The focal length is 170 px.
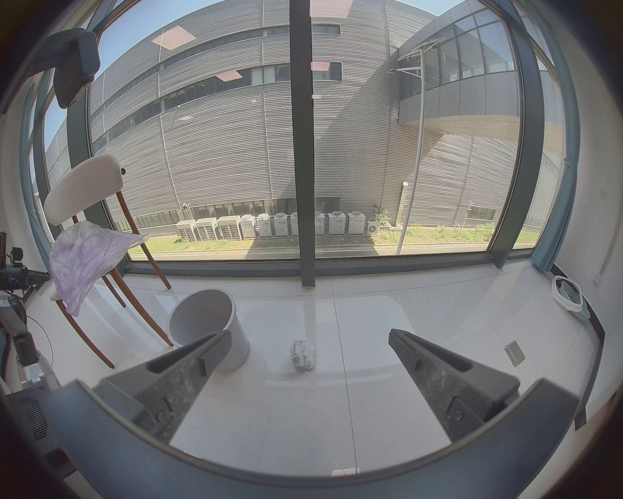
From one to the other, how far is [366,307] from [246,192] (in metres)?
0.764

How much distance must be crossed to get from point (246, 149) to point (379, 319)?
3.040 ft

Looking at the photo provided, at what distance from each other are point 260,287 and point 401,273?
0.777 m

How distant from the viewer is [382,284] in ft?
2.680

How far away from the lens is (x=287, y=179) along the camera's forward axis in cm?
71.3

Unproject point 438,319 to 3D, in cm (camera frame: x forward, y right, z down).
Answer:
(60.9, 57.5, 31.1)

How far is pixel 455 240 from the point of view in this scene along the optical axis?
2.882 ft

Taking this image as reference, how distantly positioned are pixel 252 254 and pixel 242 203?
29.0 centimetres

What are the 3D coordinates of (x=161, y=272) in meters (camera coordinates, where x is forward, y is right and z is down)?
(0.740, -0.828, 0.124)

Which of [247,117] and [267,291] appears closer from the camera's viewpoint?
[247,117]

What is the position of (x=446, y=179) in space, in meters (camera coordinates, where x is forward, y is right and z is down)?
(0.688, 0.711, -0.367)

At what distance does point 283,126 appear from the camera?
23.37 inches

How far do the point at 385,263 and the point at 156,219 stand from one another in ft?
4.544

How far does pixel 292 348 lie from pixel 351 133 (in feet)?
2.794

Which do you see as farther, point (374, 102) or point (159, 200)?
point (159, 200)

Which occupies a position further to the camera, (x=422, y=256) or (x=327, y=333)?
(x=422, y=256)

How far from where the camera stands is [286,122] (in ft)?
1.920

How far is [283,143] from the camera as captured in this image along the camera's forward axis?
63.0 cm

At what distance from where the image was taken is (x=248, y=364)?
51.0cm

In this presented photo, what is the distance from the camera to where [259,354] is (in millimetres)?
541

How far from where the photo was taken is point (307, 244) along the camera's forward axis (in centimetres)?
69.3
